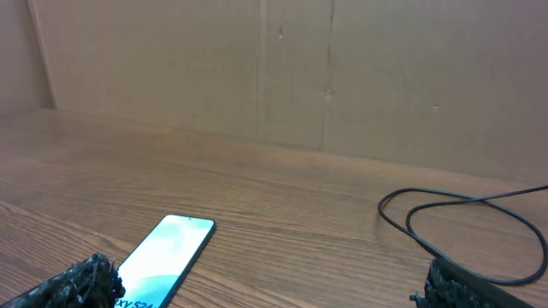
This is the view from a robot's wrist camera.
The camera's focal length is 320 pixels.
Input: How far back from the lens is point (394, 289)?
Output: 322 millimeters.
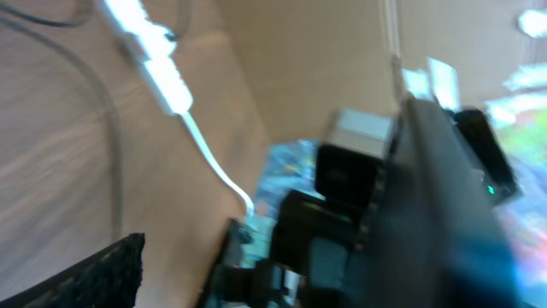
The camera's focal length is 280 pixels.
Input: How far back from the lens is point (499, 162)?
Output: 169 millimeters.
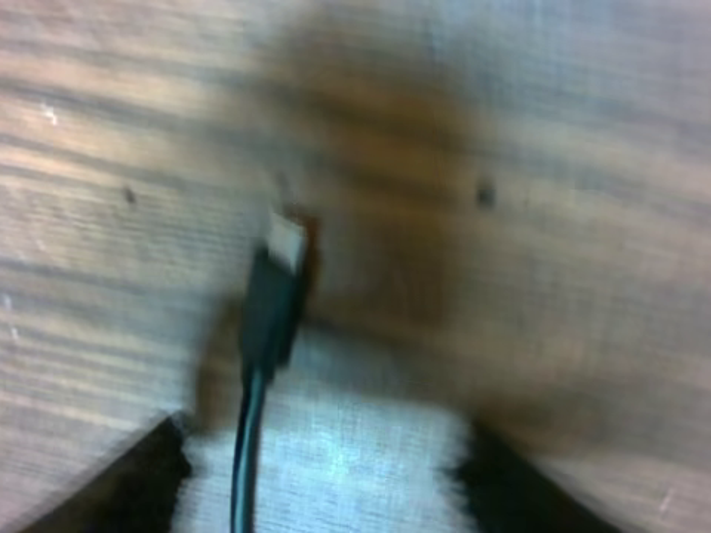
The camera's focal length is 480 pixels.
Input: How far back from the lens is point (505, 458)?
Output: 75 millimeters.
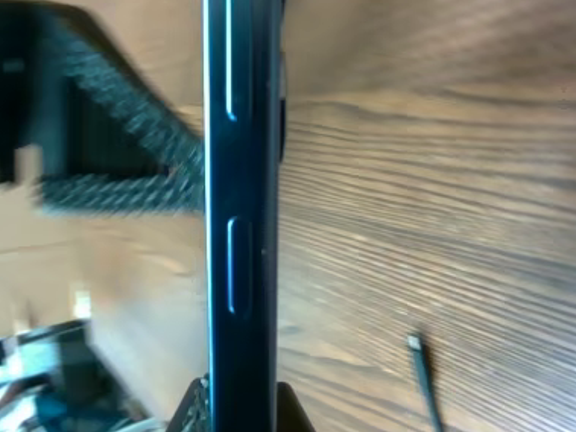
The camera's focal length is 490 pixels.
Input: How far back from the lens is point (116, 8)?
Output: 546 millimeters.
